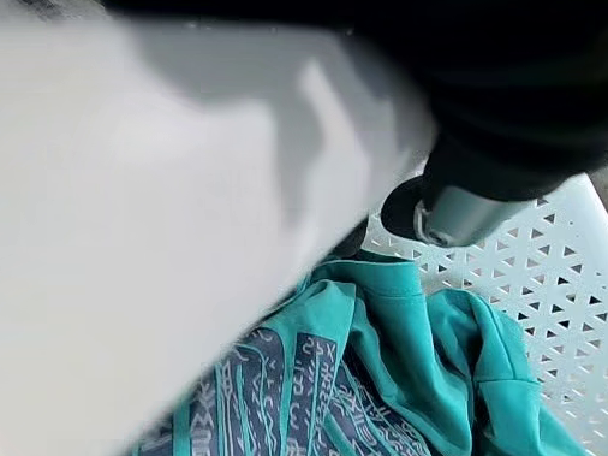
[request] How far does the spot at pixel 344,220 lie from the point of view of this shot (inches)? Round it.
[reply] 3 inches
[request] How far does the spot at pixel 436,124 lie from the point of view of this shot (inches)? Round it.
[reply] 3 inches
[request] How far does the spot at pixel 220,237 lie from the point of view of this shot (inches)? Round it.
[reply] 2 inches
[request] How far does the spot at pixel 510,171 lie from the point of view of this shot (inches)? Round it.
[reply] 3 inches
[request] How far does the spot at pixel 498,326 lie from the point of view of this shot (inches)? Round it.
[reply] 7 inches
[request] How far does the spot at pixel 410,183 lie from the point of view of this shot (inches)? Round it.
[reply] 4 inches
